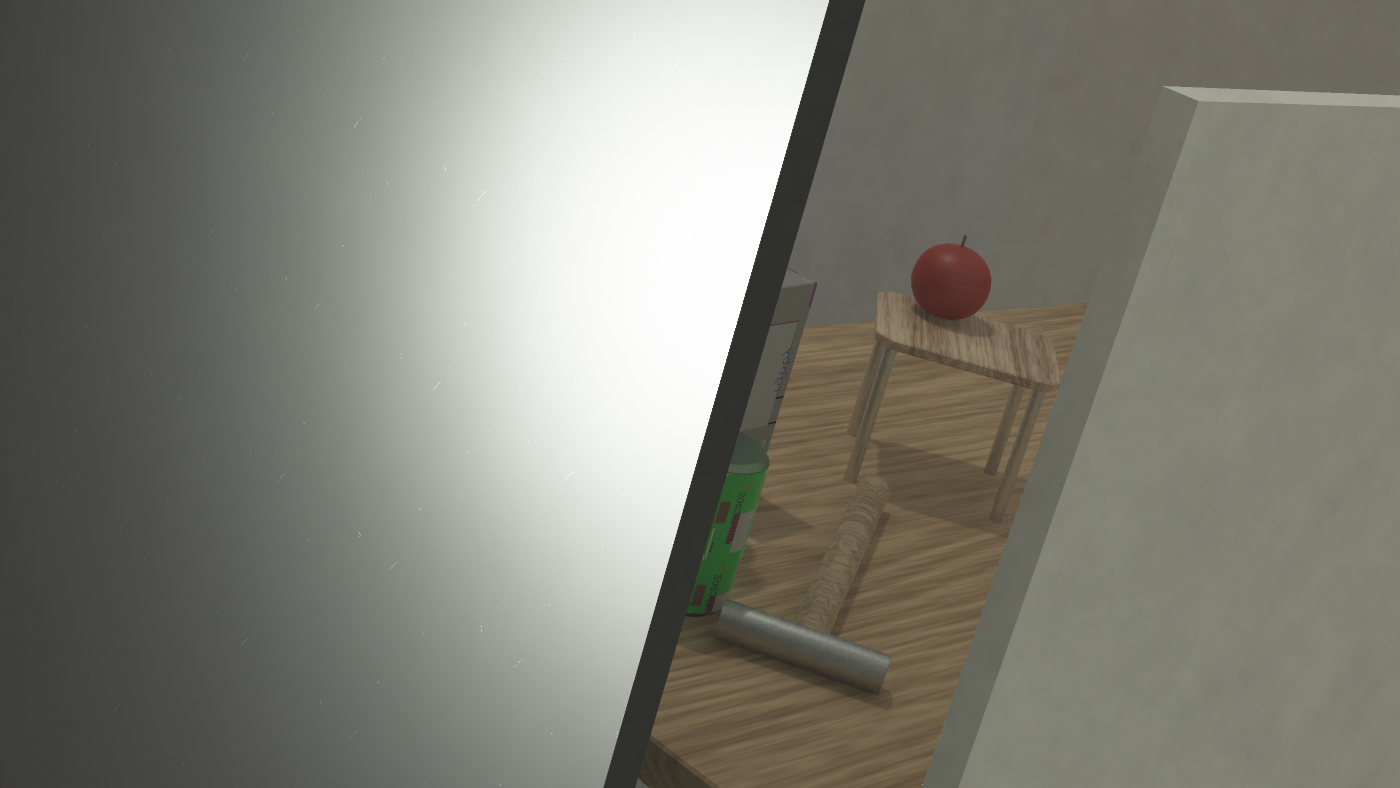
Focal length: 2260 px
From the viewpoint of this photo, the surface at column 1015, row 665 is 1.1 m away.
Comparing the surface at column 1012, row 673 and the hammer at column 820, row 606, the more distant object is the hammer at column 820, row 606.
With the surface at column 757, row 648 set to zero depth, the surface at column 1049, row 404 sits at 0.6 m.
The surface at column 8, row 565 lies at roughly 1.2 m from the camera.
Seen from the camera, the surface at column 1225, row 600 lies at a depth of 1.3 m.
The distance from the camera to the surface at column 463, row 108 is 0.9 m.
